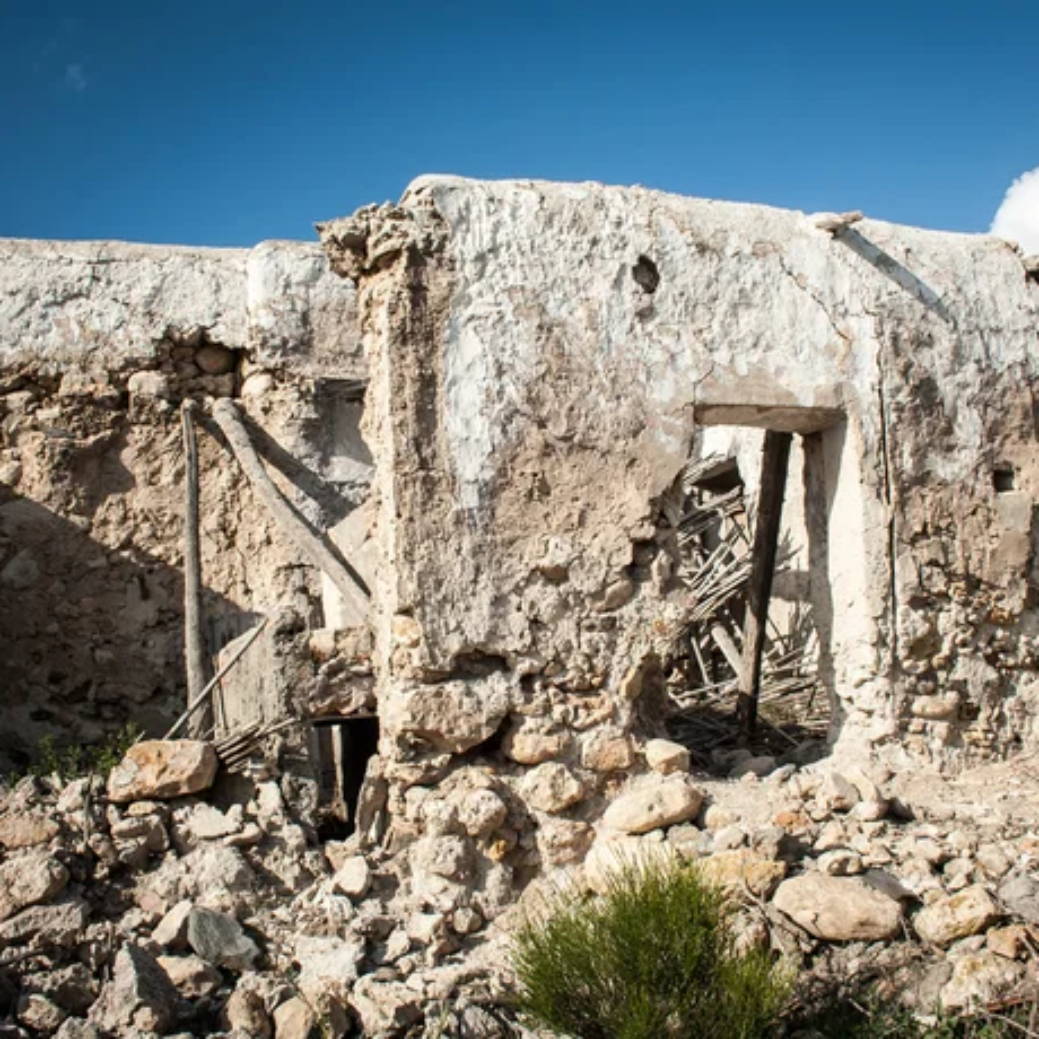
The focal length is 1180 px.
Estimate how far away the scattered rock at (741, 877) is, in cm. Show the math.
Opposite edges: (696, 863), (786, 872)
Actual size ≈ 31.6 cm
Size in the image = √((786 − 696)² + (872 − 863)²) = 90 px
Distance = focal length × actual size ÷ size in the image = 1180 × 31.6 ÷ 90 = 414.3 cm
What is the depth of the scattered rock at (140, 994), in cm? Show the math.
Opposite edges: (124, 942), (124, 1036)
Actual size ≈ 28.1 cm
Size in the image = 1036 − 942 = 94 px
Distance = focal length × actual size ÷ size in the image = 1180 × 28.1 ÷ 94 = 352.7 cm
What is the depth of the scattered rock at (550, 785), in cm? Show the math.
Opposite edges: (515, 789), (585, 789)
Actual size ≈ 26.5 cm
Size in the image = 585 − 515 = 70 px
Distance = focal length × actual size ÷ size in the image = 1180 × 26.5 ÷ 70 = 446.7 cm
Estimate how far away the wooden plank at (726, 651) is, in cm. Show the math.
Opposite edges: (711, 622), (742, 671)
Actual size ≈ 40.0 cm
Size in the image = √((742 − 711)² + (671 − 622)²) = 58 px
Distance = focal length × actual size ÷ size in the image = 1180 × 40.0 ÷ 58 = 813.8 cm
